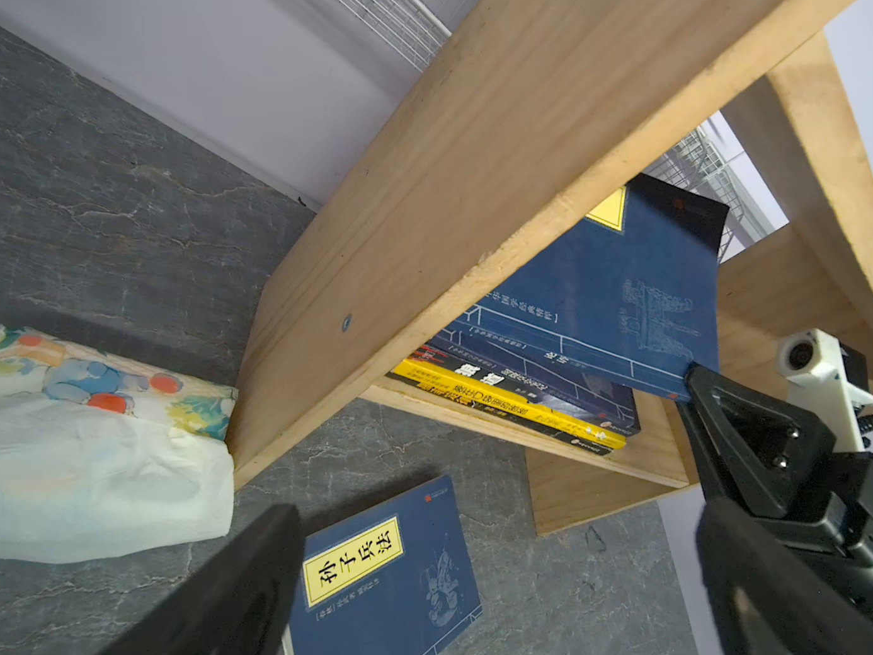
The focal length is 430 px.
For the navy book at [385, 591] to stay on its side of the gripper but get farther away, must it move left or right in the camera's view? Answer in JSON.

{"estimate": "left"}

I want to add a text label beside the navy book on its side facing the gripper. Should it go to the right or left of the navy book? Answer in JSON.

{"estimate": "right"}

